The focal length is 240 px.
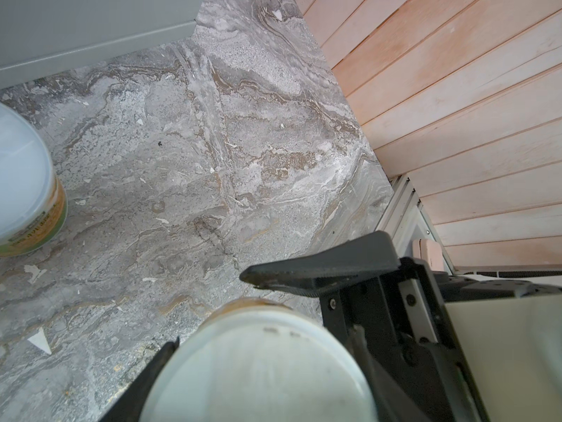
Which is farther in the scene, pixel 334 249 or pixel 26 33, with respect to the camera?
pixel 26 33

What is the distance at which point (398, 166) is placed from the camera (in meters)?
0.595

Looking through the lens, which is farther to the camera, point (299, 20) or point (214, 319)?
point (299, 20)

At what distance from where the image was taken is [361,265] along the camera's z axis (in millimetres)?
123

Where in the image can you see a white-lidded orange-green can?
(258,368)

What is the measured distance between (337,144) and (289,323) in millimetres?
414

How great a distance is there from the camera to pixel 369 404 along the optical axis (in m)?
0.066

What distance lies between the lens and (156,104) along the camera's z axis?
9.85 inches

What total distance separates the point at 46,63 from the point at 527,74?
63.5 cm

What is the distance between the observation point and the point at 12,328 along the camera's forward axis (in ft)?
0.501

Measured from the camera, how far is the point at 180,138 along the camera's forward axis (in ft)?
0.853

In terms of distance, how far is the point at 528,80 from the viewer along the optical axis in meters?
0.422

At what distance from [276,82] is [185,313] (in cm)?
33.0

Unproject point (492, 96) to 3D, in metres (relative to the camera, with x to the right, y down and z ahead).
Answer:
(0.364, -0.184, 0.452)

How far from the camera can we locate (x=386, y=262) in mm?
126

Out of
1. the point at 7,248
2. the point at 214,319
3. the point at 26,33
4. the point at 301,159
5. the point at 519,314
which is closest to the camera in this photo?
the point at 214,319

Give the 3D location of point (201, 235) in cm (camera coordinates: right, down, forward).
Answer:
(-8.8, 2.5, 25.5)

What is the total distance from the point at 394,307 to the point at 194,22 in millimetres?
338
